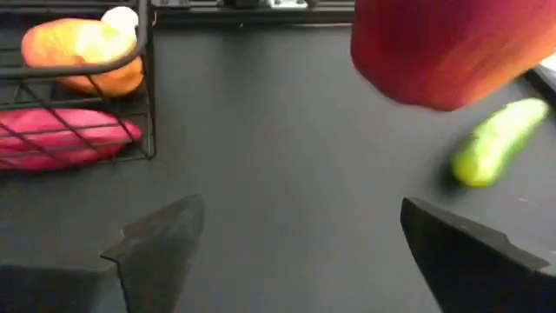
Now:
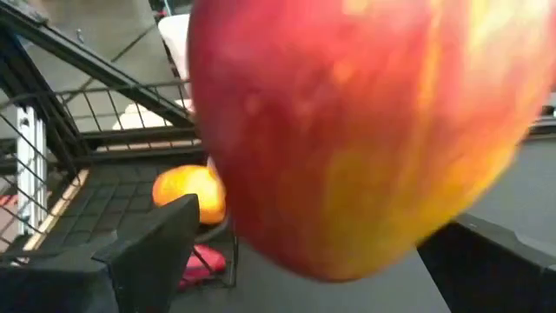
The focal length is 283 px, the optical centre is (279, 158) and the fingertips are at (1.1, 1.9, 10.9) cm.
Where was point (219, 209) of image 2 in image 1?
[126, 73]
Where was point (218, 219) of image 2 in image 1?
[127, 88]
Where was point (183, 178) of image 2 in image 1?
[68, 33]
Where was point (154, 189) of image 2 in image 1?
[24, 46]
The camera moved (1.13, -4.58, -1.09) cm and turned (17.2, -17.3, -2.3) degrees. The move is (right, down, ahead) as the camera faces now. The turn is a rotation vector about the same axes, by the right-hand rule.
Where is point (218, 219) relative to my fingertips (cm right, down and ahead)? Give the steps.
Match in image 1: (127, 88)
Lens distortion: small
Corrected for the turn = (127, 88) rotated by (-17.2, 17.3, 2.3) degrees = (228, 174)
Parallax in y = 174 − 219 = -45 px
Pixels from centre = 174 − 158 = 16 px
Depth = (focal length × move down − pixels from centre × move ahead) / parallax = (283 × (-4.58) − 16 × (-1.09)) / (-45) = (-1296.14 − (-17.44)) / (-45) = -1278.7 / (-45) = 28.4 cm
Right of the camera = (x − centre x) × depth / focal length = (218 − 279) × 28.4 / 283 = -6.1 cm
Down from the camera = (y − centre y) × depth / focal length = (219 − 158) × 28.4 / 283 = 6.1 cm
From the fingertips = (right, down, depth) − fingertips = (-6.1, 6.1, 28.4) − (1.1, 1.9, 10.9) = (-7.2, 4.2, 17.5) cm
If I closed now, would that point be between the fingertips? no
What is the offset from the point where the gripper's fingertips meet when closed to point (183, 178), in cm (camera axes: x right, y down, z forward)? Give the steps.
Match in image 1: (68, 33)
Lens distortion: small
Corrected for the turn = (68, 33) rotated by (-17.2, 17.3, 2.3) degrees = (192, 131)
Parallax in y = 131 − 178 = -47 px
Pixels from centre = 131 − 158 = -27 px
Depth = (focal length × move down − pixels from centre × move ahead) / parallax = (283 × (-4.58) − (-27) × (-1.09)) / (-47) = (-1296.14 − 29.43) / (-47) = -1325.57 / (-47) = 28.2 cm
Right of the camera = (x − centre x) × depth / focal length = (183 − 279) × 28.2 / 283 = -9.6 cm
Down from the camera = (y − centre y) × depth / focal length = (178 − 158) × 28.2 / 283 = 2.0 cm
From the fingertips = (right, down, depth) − fingertips = (-9.6, 2.0, 28.2) − (1.1, 1.9, 10.9) = (-10.7, 0.1, 17.3) cm
If I closed now, would that point be between the fingertips? no
